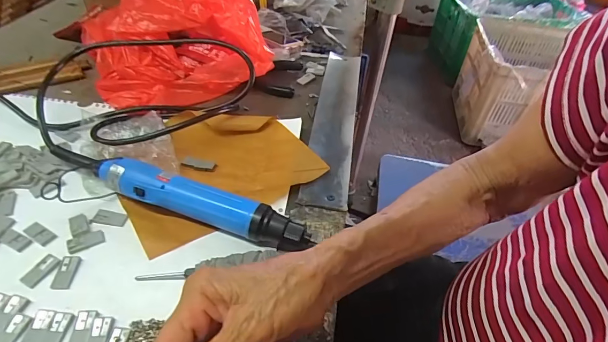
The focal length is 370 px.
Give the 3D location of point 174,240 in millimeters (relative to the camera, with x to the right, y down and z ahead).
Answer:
(-116, 62, 332)

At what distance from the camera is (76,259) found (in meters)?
0.315

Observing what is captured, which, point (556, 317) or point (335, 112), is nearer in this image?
point (556, 317)

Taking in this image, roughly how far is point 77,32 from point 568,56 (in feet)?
2.188

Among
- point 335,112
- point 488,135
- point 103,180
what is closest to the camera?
point 103,180

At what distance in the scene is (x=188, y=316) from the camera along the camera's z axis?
0.203 meters

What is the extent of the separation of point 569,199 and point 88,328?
333 mm

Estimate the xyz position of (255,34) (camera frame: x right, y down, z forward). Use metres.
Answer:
(-0.071, -0.198, 0.533)

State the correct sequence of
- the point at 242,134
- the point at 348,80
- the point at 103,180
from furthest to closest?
the point at 348,80
the point at 242,134
the point at 103,180

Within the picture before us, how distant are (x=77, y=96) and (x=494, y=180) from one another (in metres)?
0.516

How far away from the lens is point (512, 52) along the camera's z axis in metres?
1.701

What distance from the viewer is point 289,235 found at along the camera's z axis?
32.0 cm

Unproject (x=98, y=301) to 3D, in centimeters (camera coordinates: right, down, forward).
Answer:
(-16.0, 10.1, 28.8)

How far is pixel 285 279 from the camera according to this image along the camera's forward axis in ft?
0.678

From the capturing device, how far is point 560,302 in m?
0.206

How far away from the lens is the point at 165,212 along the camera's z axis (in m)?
0.354

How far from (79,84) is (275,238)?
0.391m

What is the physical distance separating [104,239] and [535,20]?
1961 mm

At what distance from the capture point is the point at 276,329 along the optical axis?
0.195m

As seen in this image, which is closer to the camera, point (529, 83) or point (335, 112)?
point (335, 112)

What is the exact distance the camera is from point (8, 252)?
0.317 metres

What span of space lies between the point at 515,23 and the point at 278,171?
1.688 meters
